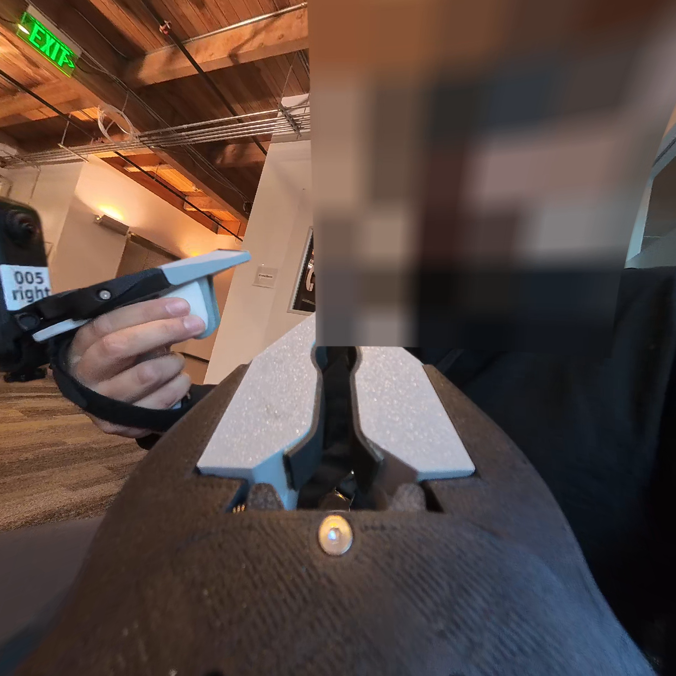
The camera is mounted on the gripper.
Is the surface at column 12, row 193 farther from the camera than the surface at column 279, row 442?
yes
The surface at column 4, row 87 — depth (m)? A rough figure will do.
The surface at column 4, row 87 has a depth from the camera of 4.0 m.
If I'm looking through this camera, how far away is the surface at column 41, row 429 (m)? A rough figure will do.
From the viewpoint of this photo, the surface at column 41, row 429 is 1.7 m away.
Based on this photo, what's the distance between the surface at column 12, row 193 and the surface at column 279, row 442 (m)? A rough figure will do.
A string stretched from the surface at column 12, row 193 to the surface at column 279, row 442 would measure 8.0 m.
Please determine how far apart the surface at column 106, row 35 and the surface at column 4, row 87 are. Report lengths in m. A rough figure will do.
The real-world distance between the surface at column 106, row 35 and the surface at column 4, row 87 is approximately 2.6 m.
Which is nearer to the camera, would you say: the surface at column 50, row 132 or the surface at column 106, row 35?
Between the surface at column 50, row 132 and the surface at column 106, row 35, the lens is nearest to the surface at column 106, row 35.
